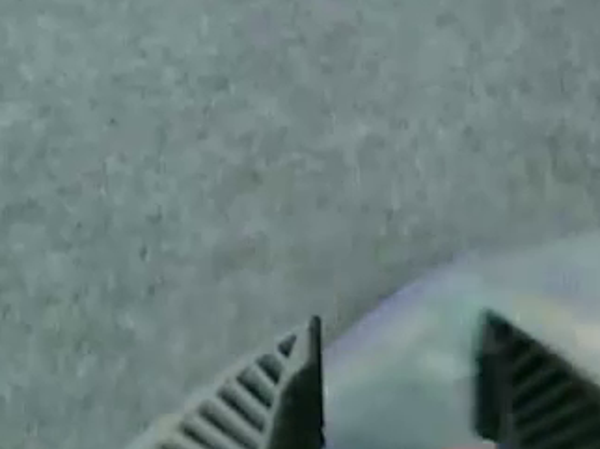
Which is nearer to us in this shot, point x=304, y=174 or point x=559, y=330? Answer: point x=559, y=330
Compute the norm of the vector from point x=559, y=330 to point x=444, y=317. Measure in cm. Number only. Answer: 4.4
I'd like the distance from the camera to point x=129, y=392. Measure in cm. Number only. Answer: 31.3
Depth of point x=403, y=71 from the viewer (cm)? Number only. Answer: 41.6
What's the z-distance of point x=196, y=343 from the camera (cm)? Number only. Answer: 32.4
Between point x=412, y=168 and point x=444, y=317, which is nearer the lens? Answer: point x=444, y=317
Please give distance of point x=129, y=392 from point x=196, y=343. Measure in cm. Number only. Answer: 2.9
